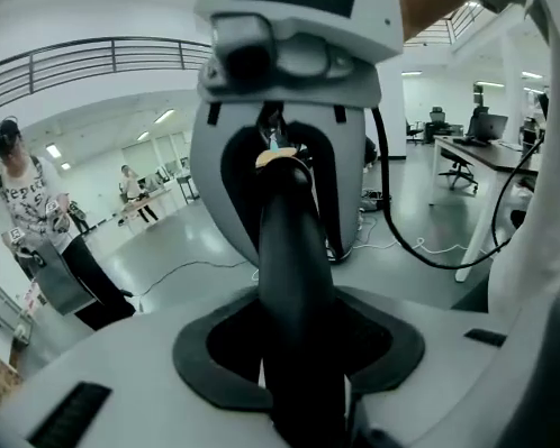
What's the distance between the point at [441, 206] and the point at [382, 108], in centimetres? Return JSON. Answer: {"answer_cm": 265.5}
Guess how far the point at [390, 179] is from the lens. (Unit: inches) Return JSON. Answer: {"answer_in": 90.2}
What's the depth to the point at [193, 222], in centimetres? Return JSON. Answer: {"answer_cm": 246.9}
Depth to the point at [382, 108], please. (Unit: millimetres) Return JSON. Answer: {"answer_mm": 2723}
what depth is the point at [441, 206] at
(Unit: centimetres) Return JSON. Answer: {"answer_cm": 141.7}
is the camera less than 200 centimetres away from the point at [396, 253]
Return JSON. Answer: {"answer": true}
